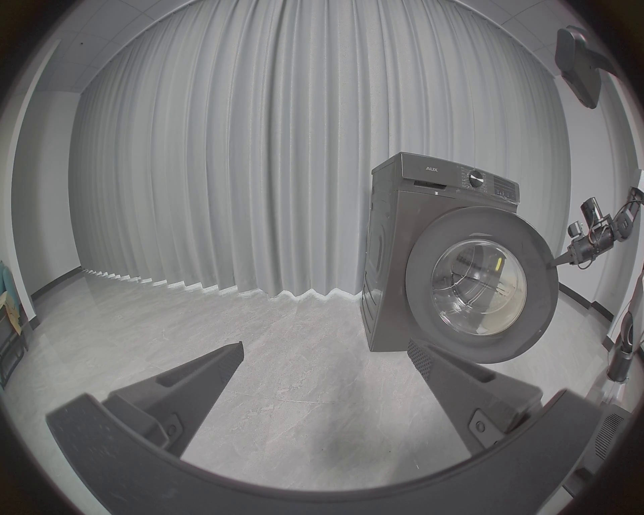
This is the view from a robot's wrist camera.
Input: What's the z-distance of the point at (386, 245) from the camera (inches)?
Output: Its depth is about 24.1 inches.
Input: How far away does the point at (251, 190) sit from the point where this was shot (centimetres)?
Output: I'd estimate 97.5 centimetres.
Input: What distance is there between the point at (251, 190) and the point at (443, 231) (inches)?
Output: 39.9 inches or so.
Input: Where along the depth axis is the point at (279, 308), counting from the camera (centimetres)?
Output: Roughly 107.9 centimetres.
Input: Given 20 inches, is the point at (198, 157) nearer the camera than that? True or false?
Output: false
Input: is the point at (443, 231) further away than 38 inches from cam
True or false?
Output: false
